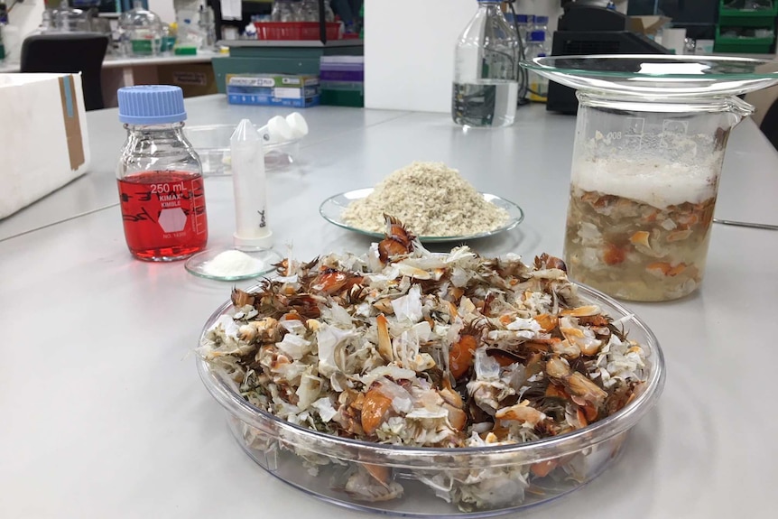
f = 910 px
From the camera, how far is the clear plastic bowl located at (220,150)?
I'd estimate 90.0 cm.
Which is closest to the camera between the spot at (23,400) and the small glass dish located at (349,197)?
Closer: the spot at (23,400)
Estimate depth: the white powder pile located at (426,203).
65.1 cm.
Checking: how far is the small glass dish located at (349,197) from the white powder pile located at (426,203)?
roughly 9.4 cm
